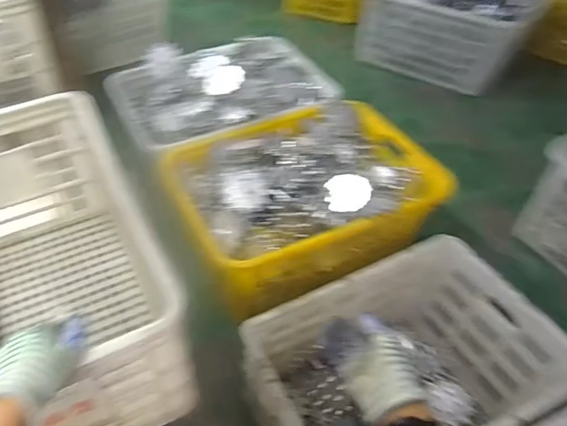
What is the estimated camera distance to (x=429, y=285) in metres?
1.402

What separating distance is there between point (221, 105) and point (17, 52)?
0.689 metres

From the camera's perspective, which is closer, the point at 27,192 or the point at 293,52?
the point at 27,192

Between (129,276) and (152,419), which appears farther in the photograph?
(129,276)

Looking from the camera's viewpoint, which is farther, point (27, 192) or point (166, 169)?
point (166, 169)

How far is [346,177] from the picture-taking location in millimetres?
1390

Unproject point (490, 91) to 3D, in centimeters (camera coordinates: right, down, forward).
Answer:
(87.6, -51.2, 222.9)

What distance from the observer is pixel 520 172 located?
217.0 centimetres

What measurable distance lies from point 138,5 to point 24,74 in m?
1.417

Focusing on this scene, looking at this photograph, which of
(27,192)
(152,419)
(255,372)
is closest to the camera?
(152,419)

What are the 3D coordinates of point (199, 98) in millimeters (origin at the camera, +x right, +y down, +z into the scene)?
(-316, -404, 1625)

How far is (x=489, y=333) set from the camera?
1.268 m

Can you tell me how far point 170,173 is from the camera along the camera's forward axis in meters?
1.395

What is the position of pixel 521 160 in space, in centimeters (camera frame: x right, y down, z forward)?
(98.9, -20.5, 215.9)

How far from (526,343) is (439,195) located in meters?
0.482

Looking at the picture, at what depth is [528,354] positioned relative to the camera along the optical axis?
3.870 ft

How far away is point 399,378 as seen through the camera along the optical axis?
18.95 inches

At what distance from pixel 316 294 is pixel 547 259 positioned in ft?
3.401

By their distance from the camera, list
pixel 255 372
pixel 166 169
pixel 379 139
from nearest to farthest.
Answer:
pixel 255 372, pixel 166 169, pixel 379 139

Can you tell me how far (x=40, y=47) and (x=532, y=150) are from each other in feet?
6.352

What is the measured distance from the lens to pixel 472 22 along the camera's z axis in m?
2.195

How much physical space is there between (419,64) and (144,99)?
55.62 inches

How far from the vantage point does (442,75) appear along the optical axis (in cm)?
236.0
